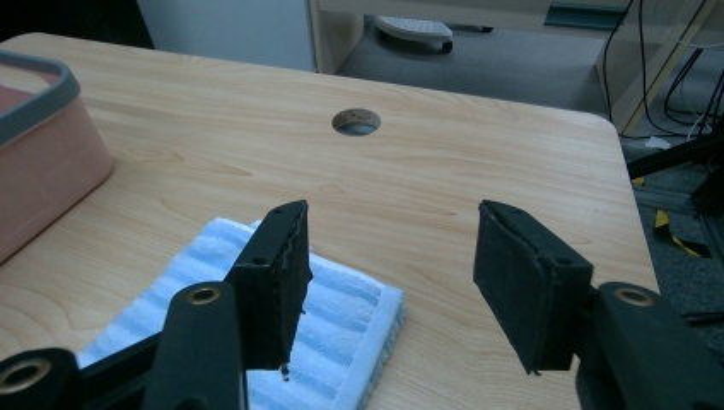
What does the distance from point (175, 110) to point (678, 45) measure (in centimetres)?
136.6

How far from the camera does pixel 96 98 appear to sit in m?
0.415

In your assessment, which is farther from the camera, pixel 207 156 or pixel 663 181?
pixel 663 181

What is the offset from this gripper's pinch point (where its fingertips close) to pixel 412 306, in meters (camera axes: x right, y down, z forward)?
(0.024, 0.055, 0.120)

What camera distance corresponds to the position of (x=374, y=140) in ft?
1.151

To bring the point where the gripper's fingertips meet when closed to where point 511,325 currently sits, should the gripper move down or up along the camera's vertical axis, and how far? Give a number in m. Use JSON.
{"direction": "down", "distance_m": 0.018}

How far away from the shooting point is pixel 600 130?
358 mm

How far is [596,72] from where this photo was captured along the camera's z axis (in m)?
1.593

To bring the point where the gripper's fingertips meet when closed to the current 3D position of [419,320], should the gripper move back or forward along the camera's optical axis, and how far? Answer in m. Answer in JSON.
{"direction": "forward", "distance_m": 0.114}

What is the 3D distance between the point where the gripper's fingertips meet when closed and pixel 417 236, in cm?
16.3

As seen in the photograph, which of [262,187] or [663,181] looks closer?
[262,187]

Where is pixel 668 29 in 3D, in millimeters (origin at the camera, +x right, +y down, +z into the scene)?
(889, -508, 1062)

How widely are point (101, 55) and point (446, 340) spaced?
1.828ft

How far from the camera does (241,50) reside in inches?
59.33

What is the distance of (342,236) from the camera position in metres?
0.272

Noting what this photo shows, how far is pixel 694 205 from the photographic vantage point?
108.5 centimetres

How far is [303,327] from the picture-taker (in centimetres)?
21.1

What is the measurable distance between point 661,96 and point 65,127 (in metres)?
1.875

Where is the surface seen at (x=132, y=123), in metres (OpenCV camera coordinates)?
(-0.234, -0.084, 0.378)

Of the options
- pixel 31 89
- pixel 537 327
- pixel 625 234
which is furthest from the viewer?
pixel 31 89

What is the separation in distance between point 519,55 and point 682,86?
64.8cm

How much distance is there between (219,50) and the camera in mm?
1525

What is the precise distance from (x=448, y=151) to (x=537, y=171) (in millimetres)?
78

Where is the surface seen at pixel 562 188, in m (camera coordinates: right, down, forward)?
(0.167, -0.014, 0.304)

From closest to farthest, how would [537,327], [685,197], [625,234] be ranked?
[537,327] → [625,234] → [685,197]

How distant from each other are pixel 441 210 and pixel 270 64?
1.432 meters

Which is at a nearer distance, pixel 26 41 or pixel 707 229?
pixel 26 41
